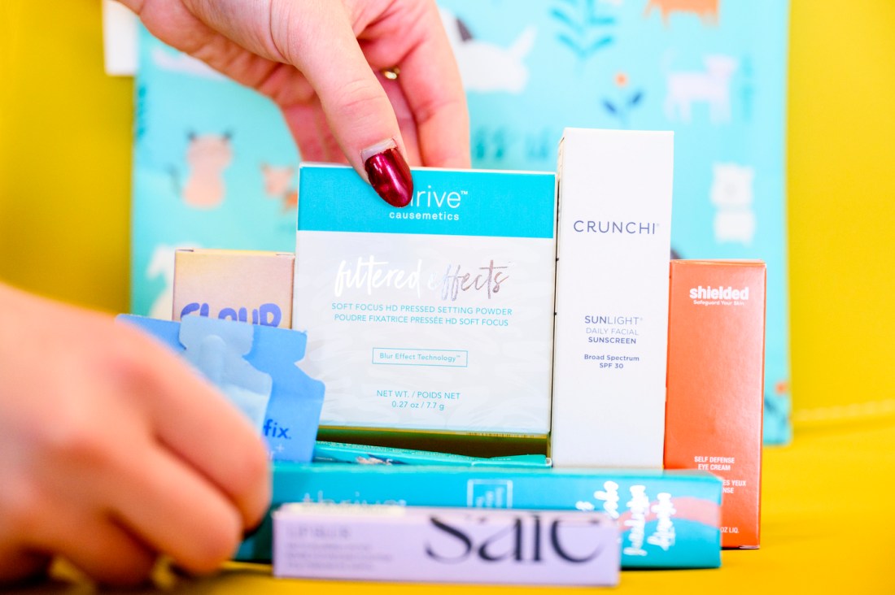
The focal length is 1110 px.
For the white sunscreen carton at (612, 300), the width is 3.2 cm.
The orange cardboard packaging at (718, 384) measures 2.8 cm across.
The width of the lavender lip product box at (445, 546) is 1.8 cm.
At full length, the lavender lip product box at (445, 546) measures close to 8.7 cm.
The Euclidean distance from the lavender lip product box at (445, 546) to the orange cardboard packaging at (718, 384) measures 10.3 cm.
